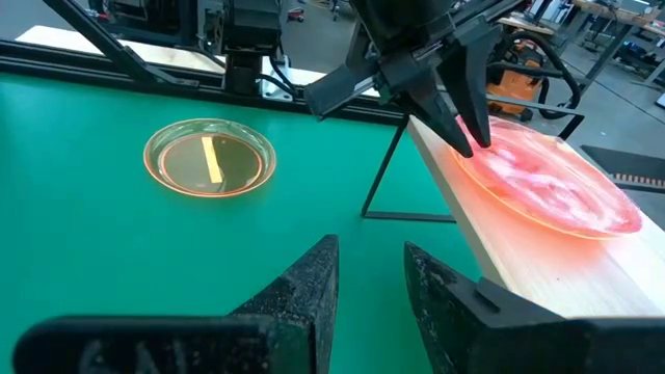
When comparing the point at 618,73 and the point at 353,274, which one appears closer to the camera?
the point at 353,274

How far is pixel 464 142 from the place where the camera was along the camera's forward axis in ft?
0.809

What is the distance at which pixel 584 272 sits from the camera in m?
0.206

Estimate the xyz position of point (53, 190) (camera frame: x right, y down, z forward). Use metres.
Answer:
(-0.284, 0.002, 0.336)

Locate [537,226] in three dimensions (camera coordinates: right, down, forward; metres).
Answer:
(0.141, 0.027, 0.231)

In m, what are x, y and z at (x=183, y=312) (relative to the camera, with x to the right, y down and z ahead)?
(-0.126, 0.103, 0.279)

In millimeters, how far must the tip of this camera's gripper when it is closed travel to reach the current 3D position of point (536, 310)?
55

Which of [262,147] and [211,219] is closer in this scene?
[211,219]

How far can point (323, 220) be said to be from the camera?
1.302ft

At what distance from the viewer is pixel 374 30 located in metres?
0.225

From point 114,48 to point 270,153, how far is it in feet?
0.852

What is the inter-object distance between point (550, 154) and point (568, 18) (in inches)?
138.67

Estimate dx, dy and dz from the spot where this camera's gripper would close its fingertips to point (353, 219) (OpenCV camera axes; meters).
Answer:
(0.014, 0.019, 0.301)

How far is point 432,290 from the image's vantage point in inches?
3.11

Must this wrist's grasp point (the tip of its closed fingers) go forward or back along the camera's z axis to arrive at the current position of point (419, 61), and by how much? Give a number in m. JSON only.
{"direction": "forward", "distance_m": 0.111}

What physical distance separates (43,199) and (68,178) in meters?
0.034

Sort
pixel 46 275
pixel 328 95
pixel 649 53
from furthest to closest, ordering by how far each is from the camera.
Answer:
pixel 649 53, pixel 46 275, pixel 328 95

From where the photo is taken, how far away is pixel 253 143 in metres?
0.464

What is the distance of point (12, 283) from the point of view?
26.5 centimetres

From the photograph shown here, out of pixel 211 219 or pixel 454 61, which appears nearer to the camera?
pixel 454 61

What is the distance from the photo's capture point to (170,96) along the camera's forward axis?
0.509 m

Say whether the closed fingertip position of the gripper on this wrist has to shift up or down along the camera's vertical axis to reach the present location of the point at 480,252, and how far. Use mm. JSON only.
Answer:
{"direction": "down", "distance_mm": 23}

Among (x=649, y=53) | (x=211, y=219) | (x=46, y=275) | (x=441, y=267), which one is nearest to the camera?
(x=441, y=267)

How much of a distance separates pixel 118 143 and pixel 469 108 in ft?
1.302

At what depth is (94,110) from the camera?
1.456 feet

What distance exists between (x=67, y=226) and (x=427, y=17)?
355 mm

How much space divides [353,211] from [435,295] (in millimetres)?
344
